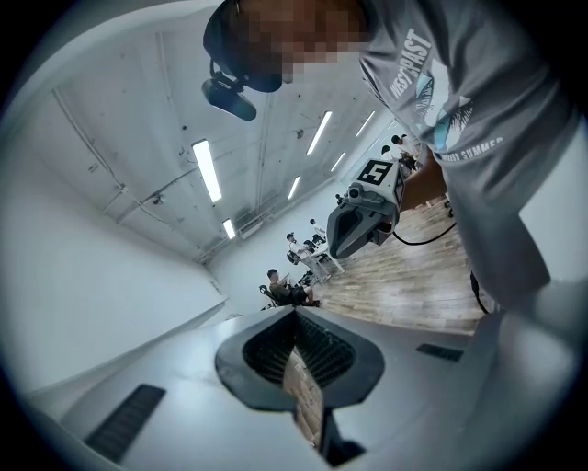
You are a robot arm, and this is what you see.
Is the point at x=194, y=173 nearer to the camera than the point at x=417, y=292, or the other way round?
the point at x=417, y=292
Which of the point at x=288, y=275 and the point at x=378, y=271 is the camera farther from?
the point at x=288, y=275
How far is the point at x=203, y=208 from where the picture was taken in m?
2.59 meters
I need to know: is the point at x=243, y=303 over 5.1 meters from the camera? Reply YES or NO.
NO
Checking: how far is the point at x=305, y=137 from my camera right now in m?
3.08 meters
